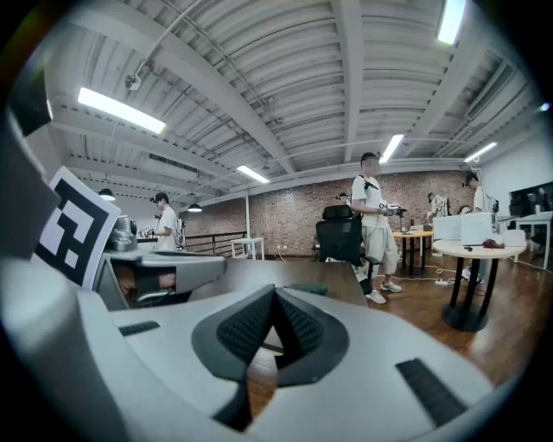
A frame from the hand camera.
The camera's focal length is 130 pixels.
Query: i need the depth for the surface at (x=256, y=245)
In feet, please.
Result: 14.7 feet from the camera.
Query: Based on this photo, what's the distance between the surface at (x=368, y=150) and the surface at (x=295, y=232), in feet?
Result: 10.7 feet or so.
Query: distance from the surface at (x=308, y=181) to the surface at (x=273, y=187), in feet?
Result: I'd say 4.0 feet.
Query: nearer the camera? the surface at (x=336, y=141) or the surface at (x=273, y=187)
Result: The surface at (x=336, y=141), I think.
